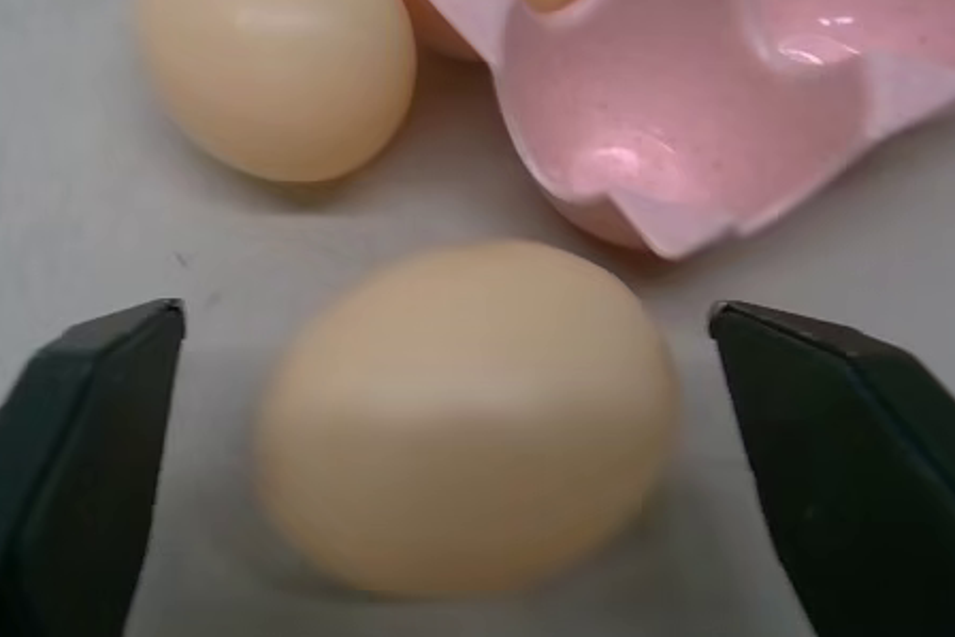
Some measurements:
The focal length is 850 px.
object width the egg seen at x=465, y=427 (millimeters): 48
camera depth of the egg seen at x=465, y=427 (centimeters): 8.6
